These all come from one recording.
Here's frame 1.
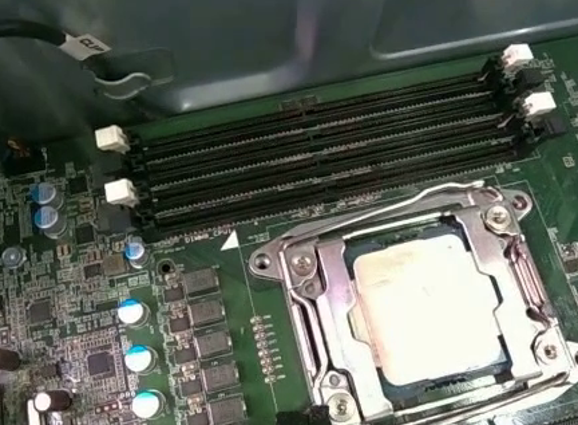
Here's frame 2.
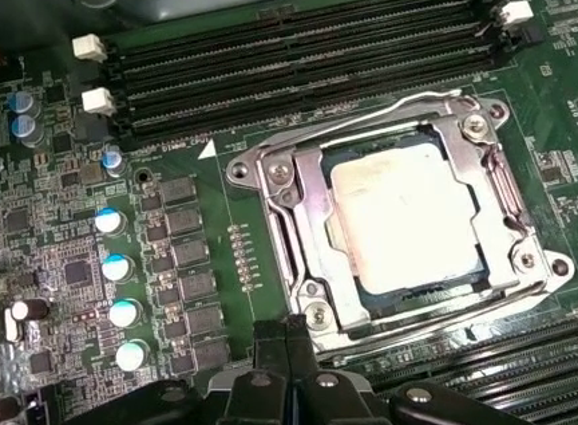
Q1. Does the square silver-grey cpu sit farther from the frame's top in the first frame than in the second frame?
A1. yes

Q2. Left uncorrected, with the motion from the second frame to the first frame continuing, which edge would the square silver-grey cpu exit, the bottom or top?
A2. bottom

